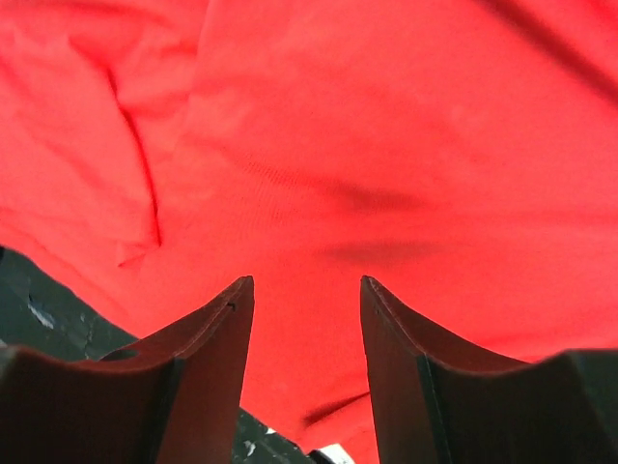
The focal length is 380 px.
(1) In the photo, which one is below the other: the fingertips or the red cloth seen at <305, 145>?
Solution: the fingertips
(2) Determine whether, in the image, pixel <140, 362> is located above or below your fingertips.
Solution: below
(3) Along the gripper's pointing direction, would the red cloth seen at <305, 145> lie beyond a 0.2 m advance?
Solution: no
